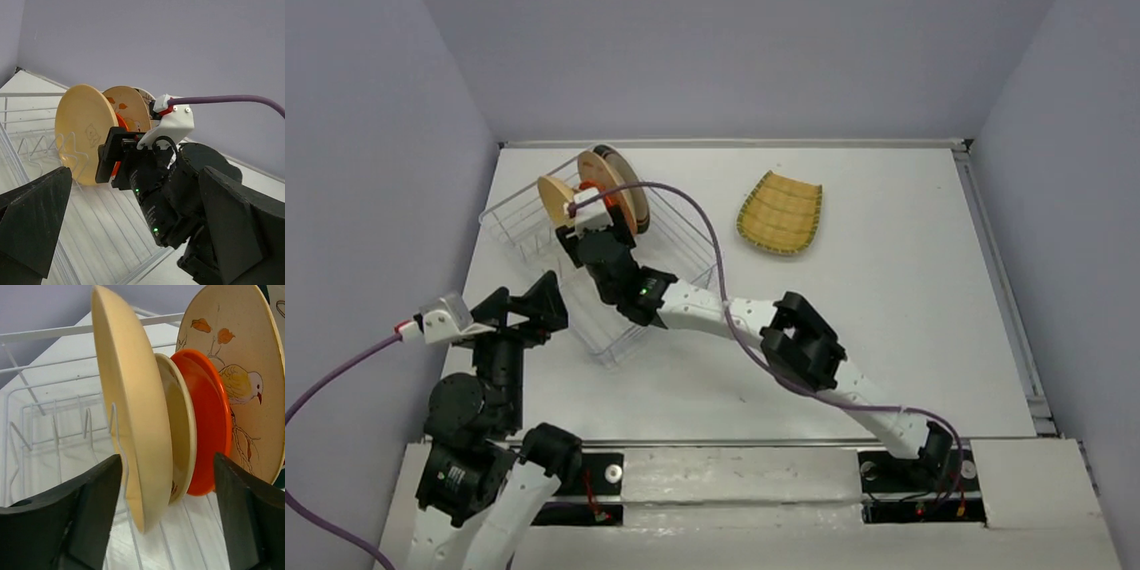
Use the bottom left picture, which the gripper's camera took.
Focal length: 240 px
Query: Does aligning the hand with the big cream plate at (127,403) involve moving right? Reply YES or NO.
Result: NO.
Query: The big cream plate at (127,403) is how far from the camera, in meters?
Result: 0.115 meters.
